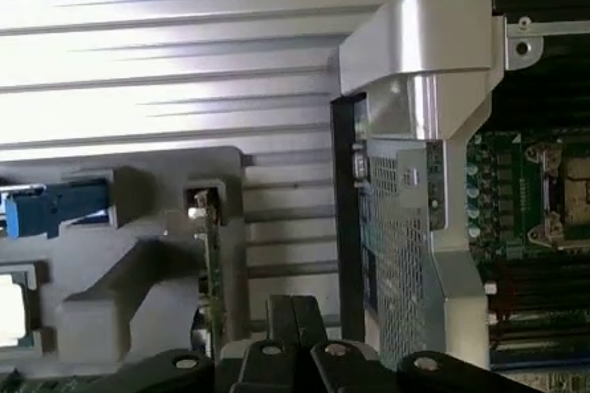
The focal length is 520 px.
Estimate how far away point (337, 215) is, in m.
0.354
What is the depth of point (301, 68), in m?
0.364
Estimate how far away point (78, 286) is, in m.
0.362
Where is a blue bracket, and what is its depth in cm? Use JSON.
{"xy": [32, 214], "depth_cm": 21.2}
